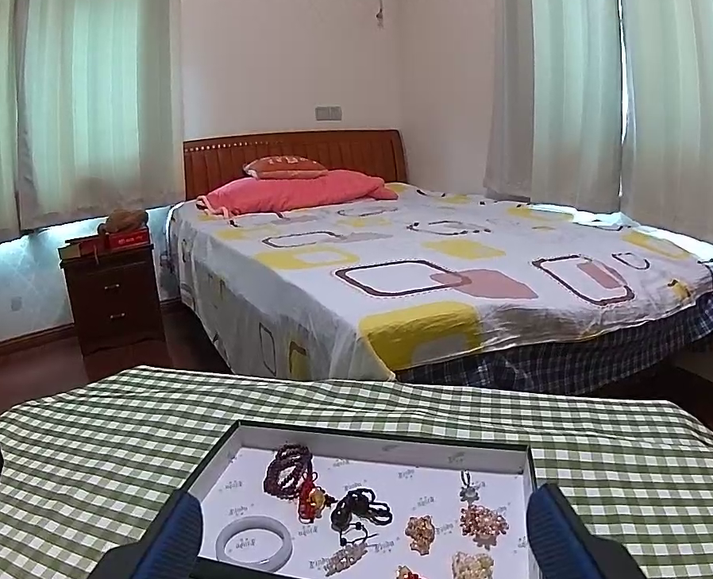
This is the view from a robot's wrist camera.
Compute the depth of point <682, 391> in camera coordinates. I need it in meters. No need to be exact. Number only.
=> 1.5
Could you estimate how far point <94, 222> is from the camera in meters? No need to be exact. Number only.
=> 2.3
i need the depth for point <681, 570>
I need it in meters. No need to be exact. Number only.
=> 0.3
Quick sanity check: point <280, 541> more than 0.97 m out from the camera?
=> No.
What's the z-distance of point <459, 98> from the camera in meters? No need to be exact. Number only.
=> 2.6
